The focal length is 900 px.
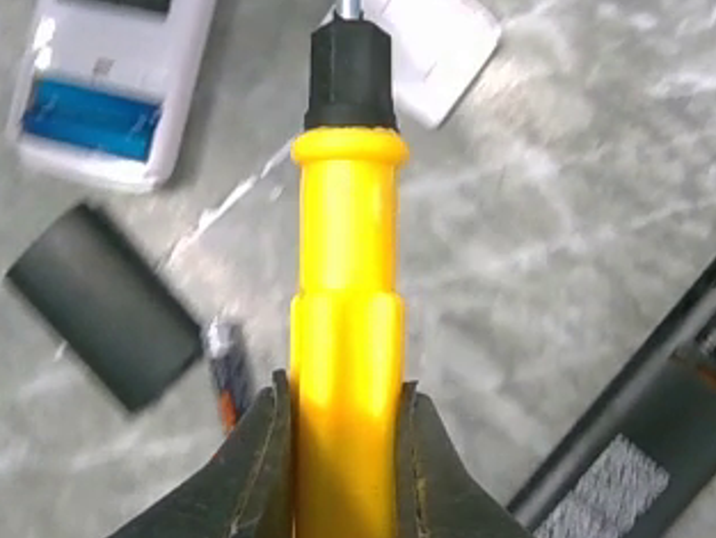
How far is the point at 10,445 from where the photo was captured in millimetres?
304

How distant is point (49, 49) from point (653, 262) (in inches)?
7.77

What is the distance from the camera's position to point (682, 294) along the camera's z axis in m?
0.264

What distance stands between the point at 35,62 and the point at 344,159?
187mm

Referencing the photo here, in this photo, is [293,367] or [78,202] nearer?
[293,367]

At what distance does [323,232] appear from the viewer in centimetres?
13.7

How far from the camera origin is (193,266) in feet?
0.960

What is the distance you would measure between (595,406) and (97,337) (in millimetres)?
158

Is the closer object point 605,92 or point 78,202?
point 605,92

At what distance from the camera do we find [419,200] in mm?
279

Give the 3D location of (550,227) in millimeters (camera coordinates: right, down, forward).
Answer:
(58, -12, 272)

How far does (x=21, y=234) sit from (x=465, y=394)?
0.157m

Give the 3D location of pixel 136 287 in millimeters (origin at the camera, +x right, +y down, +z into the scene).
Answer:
(-71, 6, 290)

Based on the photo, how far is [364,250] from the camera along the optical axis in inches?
5.36

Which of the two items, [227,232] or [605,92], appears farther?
[227,232]

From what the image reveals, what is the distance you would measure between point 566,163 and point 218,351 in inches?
4.77

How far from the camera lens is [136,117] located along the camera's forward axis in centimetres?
28.2

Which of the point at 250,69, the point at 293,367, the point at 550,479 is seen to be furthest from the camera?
the point at 250,69

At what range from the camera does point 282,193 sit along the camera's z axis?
288 mm

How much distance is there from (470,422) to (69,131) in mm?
155

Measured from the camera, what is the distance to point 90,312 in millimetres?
292

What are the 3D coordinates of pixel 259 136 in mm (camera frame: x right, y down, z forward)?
(-31, -42, 289)

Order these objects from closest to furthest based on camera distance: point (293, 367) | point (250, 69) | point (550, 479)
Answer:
point (293, 367), point (550, 479), point (250, 69)
